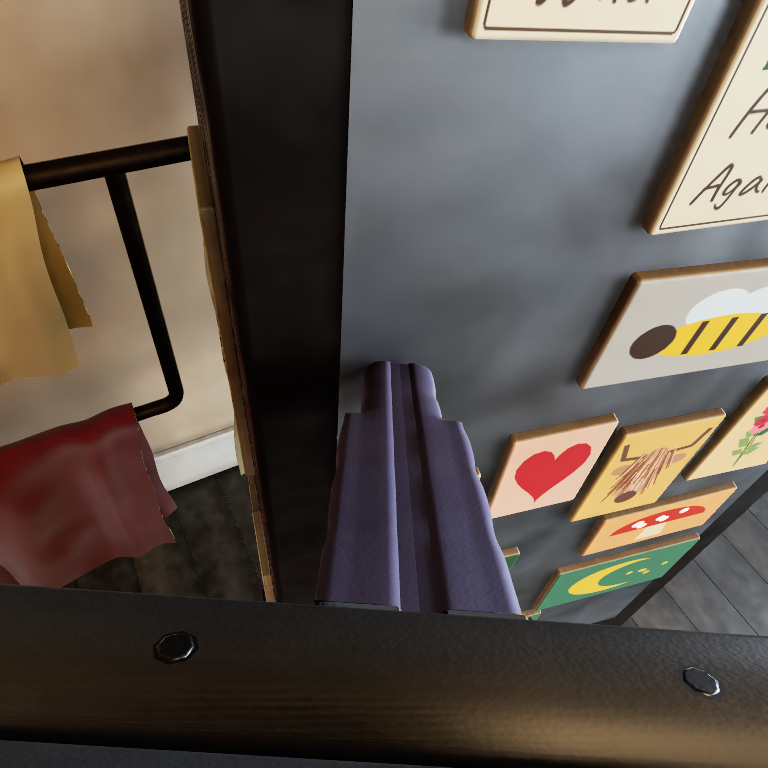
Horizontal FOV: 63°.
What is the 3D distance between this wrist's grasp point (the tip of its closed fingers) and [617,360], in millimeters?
87

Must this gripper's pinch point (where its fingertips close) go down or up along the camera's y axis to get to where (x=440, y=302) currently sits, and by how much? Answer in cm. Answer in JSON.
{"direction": "up", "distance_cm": 2.9}

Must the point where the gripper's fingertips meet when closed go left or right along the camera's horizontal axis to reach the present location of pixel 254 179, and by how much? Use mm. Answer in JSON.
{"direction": "left", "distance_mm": 33}

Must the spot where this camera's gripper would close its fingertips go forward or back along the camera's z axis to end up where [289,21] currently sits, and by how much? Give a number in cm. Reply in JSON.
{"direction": "back", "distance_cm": 8.8}

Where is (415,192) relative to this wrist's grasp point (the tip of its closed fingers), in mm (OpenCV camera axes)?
(4, -52, -52)

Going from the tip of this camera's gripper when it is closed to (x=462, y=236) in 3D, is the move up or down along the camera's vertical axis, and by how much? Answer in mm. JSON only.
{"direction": "up", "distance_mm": 45}

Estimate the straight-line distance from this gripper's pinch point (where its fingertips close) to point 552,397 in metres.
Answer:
0.075

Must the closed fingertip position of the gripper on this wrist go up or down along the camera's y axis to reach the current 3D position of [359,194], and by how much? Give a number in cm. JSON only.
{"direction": "up", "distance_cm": 5.0}

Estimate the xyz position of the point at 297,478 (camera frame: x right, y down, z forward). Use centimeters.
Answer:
(-3.4, 3.7, 24.7)

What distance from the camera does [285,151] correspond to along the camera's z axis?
0.459ft

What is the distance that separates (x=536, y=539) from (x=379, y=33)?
0.305m

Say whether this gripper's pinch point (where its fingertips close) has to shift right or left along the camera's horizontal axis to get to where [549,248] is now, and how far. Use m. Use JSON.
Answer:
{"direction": "right", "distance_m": 0.045}

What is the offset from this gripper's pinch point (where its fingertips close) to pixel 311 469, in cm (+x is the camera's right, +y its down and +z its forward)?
(-3.2, 2.9, 3.7)

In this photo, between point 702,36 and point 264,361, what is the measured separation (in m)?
0.140

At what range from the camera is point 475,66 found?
0.444 ft

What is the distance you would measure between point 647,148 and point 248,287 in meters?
0.112

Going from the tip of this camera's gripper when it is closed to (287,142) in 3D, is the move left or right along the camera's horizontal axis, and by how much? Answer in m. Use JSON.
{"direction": "left", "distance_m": 0.025}

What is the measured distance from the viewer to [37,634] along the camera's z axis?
0.225 ft

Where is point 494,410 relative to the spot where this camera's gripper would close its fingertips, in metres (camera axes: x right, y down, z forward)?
(0.039, 0.006, 0.037)

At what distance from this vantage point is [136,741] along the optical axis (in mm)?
59
